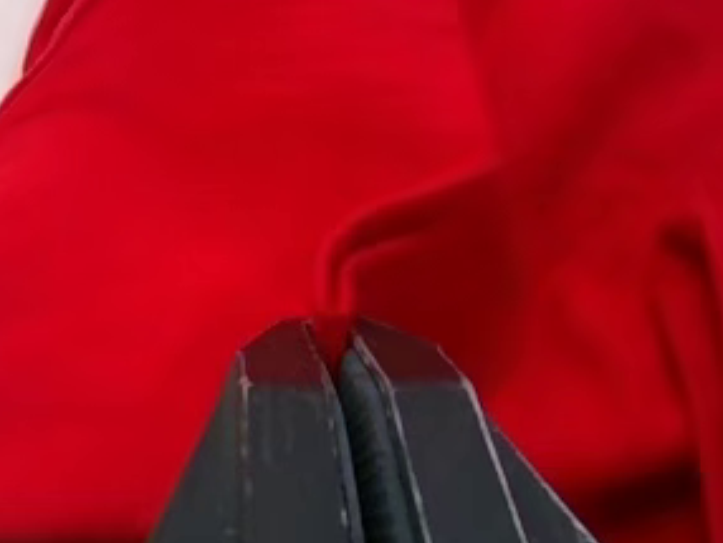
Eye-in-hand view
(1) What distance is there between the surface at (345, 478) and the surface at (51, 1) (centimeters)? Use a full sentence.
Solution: Between the surface at (345, 478) and the surface at (51, 1), the distance is 14.2 cm.
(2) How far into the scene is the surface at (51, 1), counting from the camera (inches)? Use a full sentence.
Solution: From the viewpoint of this photo, the surface at (51, 1) is 7.1 in away.
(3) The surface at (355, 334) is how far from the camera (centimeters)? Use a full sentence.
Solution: The distance between the lens and the surface at (355, 334) is 8.6 cm.
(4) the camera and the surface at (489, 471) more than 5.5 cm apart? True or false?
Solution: True.
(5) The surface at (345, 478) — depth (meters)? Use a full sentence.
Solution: The range from the camera to the surface at (345, 478) is 0.068 m.
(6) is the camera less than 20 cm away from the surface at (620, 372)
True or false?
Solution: True.
